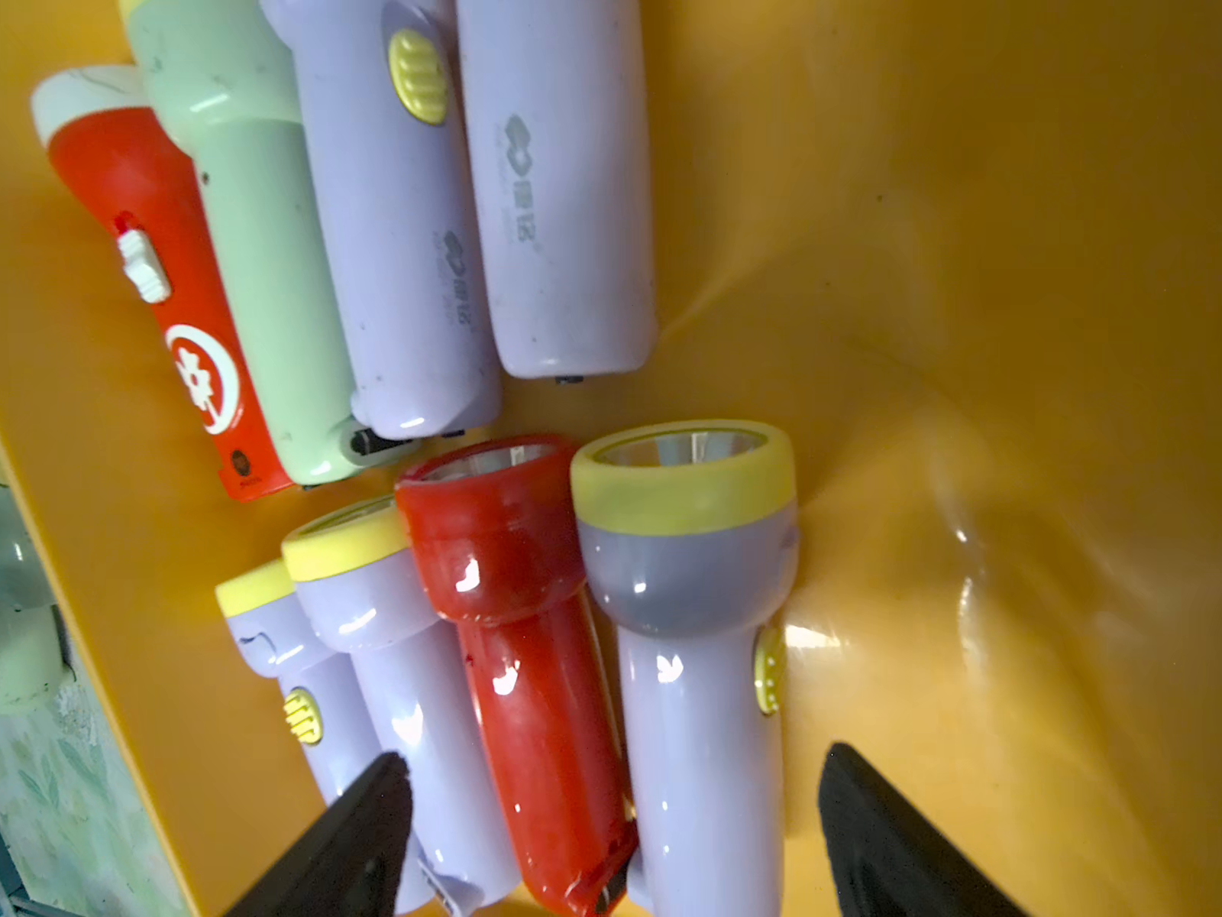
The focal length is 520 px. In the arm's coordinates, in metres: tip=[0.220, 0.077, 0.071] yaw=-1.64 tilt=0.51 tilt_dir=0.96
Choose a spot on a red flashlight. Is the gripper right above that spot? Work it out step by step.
Red flashlight: at (522, 636)
Going straight down, the gripper lands at: (632, 715)
Error right in the image ~ -0.028 m
Error up in the image ~ 0.010 m
Image right, in the arm's axes = (cos(yaw), sin(yaw)) = (cos(-1.64), sin(-1.64)) = (-0.069, -0.998)
Image up, in the arm's axes = (-sin(yaw), cos(yaw)) = (0.998, -0.069)
Move = error right * image right + error up * image up = -0.028 * (-0.069, -0.998) + 0.010 * (0.998, -0.069) = (0.012, 0.027) m
New position = tip + move = (0.220, 0.077) + (0.012, 0.027) = (0.232, 0.104) m
Length of the move = sqrt(0.012**2 + 0.027**2) = 0.030 m
Lined up (within 0.02 m)? 0.030 >= 0.02, so no
